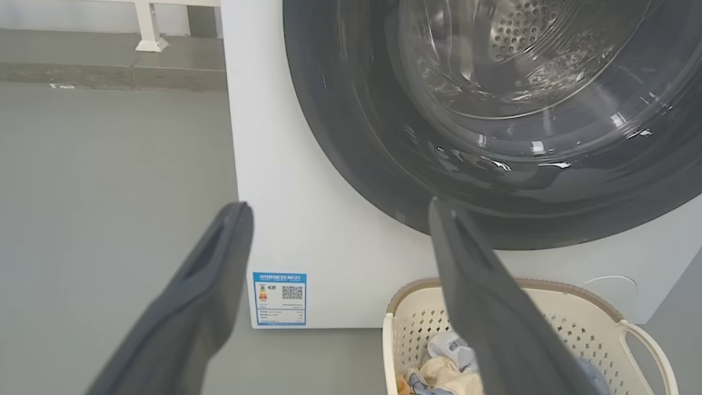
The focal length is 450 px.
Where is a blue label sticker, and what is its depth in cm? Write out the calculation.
Location: (279, 286)
Opposite edges: (254, 300), (305, 298)
Size in pixels = √((305 - 254)² + (300 - 298)²) = 51 px
Physical size ≈ 6.2 cm
Depth = focal length × physical size / size in pixels = 450 × 6.2 / 51 = 54.7 cm
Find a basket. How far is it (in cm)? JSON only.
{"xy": [594, 330], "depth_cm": 53.5}
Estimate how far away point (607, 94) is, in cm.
46.3
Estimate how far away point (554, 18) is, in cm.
43.5
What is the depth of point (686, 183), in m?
0.441
